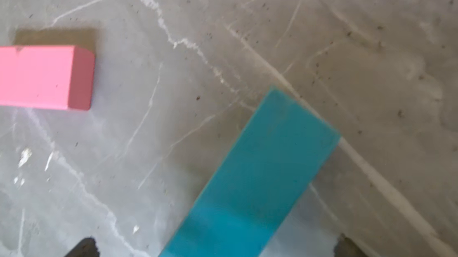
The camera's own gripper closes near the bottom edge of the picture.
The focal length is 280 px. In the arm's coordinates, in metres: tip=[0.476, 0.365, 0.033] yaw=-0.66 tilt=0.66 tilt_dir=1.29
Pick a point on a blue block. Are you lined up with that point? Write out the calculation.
Blue block: pixel (242, 211)
Spot straight below the gripper: (215, 248)
Error right in the picture ≈ 0.009 m
Error up in the picture ≈ 0.012 m
Picture right, in the arm's axes = (cos(yaw), sin(yaw)) = (cos(-0.66), sin(-0.66)) = (0.790, -0.613)
Picture up, in the arm's axes = (-sin(yaw), cos(yaw)) = (0.613, 0.790)
Move = error right × picture right + error up × picture up = 0.009 × (0.790, -0.613) + 0.012 × (0.613, 0.790) = (0.014, 0.004) m
Target = tip + move = (0.476, 0.365) + (0.014, 0.004) = (0.490, 0.369) m
Length of the move = √(0.014² + 0.004²) = 0.015 m
Lined up (within 0.02 m)? 0.015 < 0.02, so yes
